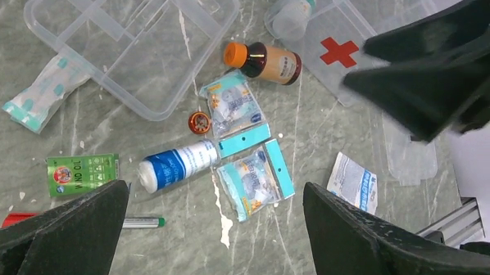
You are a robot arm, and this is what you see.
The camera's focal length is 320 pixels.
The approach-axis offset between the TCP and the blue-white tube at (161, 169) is 10 cm.
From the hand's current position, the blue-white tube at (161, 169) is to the left.
